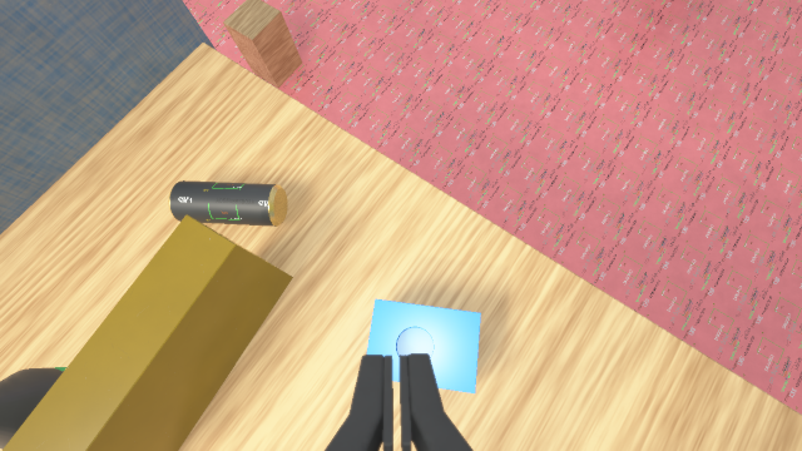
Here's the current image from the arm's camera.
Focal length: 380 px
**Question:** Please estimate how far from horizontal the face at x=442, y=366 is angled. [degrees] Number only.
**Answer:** 0

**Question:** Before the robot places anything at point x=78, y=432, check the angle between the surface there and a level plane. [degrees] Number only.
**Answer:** 0

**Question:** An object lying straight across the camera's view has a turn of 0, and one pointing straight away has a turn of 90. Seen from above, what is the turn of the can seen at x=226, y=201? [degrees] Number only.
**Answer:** 4

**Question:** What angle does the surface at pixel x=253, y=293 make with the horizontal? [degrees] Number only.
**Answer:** 90

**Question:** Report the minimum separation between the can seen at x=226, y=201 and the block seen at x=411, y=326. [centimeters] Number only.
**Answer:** 16.4

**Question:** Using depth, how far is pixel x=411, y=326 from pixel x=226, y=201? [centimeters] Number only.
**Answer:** 26.8

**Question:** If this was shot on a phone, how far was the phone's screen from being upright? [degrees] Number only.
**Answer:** 71

